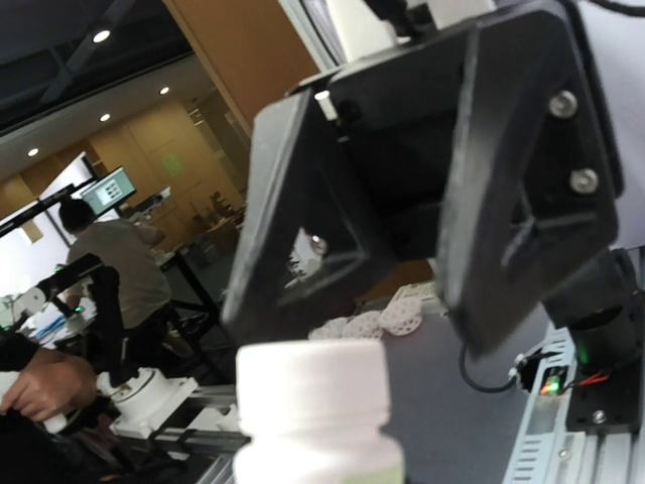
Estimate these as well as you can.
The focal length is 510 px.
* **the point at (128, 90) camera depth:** 4.641 m
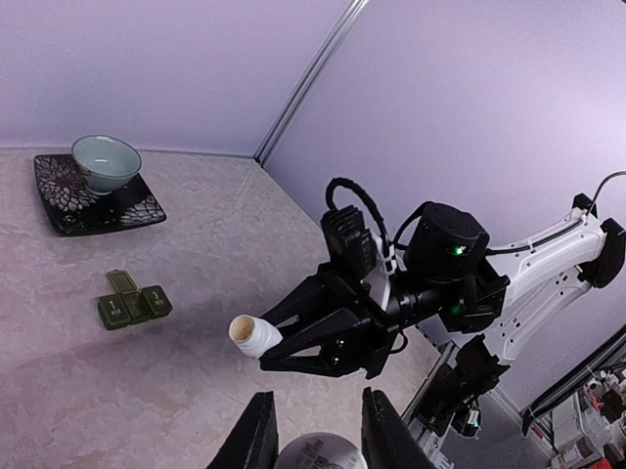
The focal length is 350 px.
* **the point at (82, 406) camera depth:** 0.256 m
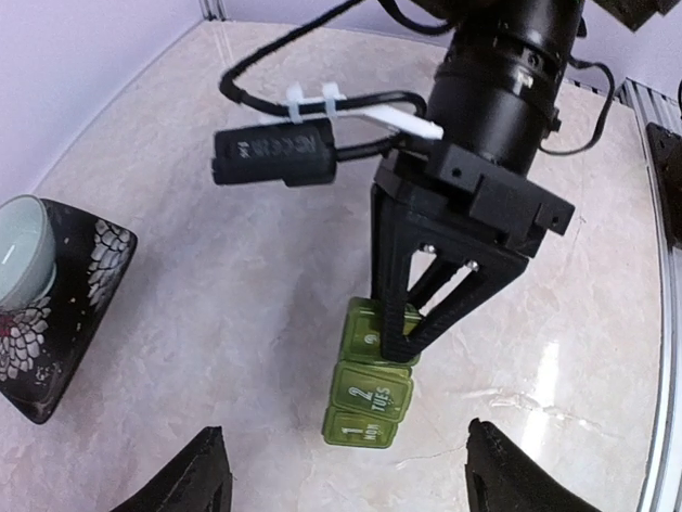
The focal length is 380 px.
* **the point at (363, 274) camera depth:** 0.299 m
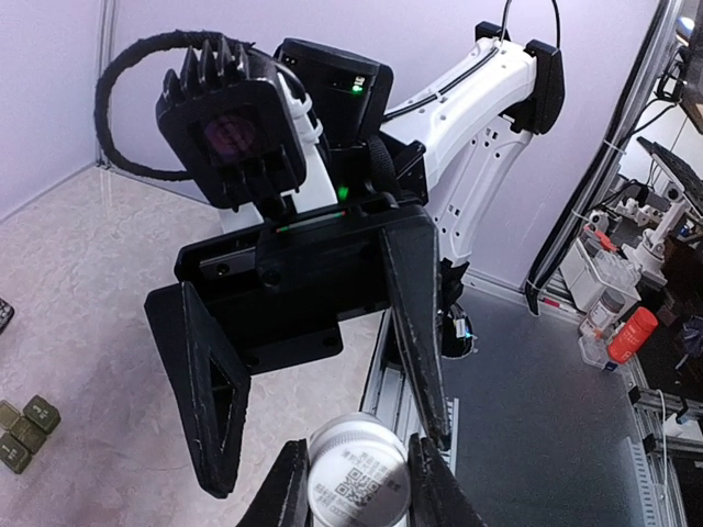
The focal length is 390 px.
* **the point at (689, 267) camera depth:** 2.750 m
